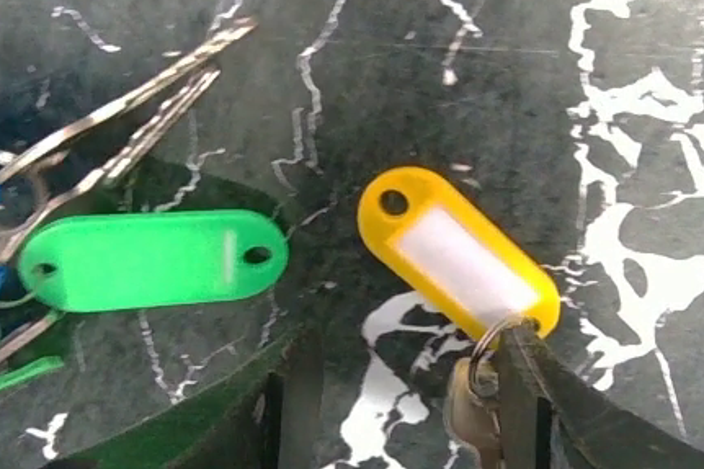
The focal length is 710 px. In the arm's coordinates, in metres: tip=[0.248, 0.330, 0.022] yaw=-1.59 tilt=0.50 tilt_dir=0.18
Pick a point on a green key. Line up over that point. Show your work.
Green key: pixel (103, 262)
Where the gripper would land: (411, 324)
Gap right in the image ≈ -0.056 m
Gap up in the image ≈ 0.020 m
Image right, in the arm's axes = (cos(yaw), sin(yaw)) = (cos(-1.59), sin(-1.59)) = (-0.019, -1.000)
Image up, in the arm's axes = (-sin(yaw), cos(yaw)) = (1.000, -0.019)
Move = gap right × image right + gap up × image up = -0.056 × (-0.019, -1.000) + 0.020 × (1.000, -0.019) = (0.021, 0.056) m
Target = tip + move = (0.248, 0.330) + (0.021, 0.056) = (0.269, 0.386) m
Length of the move = √(0.021² + 0.056²) = 0.060 m
Lined up already (within 0.02 m)? 0.060 ≥ 0.02, so no
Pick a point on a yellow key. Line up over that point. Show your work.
Yellow key: pixel (430, 234)
Where the gripper would land: (411, 324)
Gap right in the image ≈ 0.005 m
Gap up in the image ≈ 0.022 m
Image right, in the arm's axes = (cos(yaw), sin(yaw)) = (cos(-1.59), sin(-1.59)) = (-0.019, -1.000)
Image up, in the arm's axes = (-sin(yaw), cos(yaw)) = (1.000, -0.019)
Move = gap right × image right + gap up × image up = 0.005 × (-0.019, -1.000) + 0.022 × (1.000, -0.019) = (0.022, -0.005) m
Target = tip + move = (0.248, 0.330) + (0.022, -0.005) = (0.270, 0.325) m
Length of the move = √(0.022² + (-0.005)²) = 0.023 m
Lined up already (within 0.02 m)? 0.023 ≥ 0.02, so no
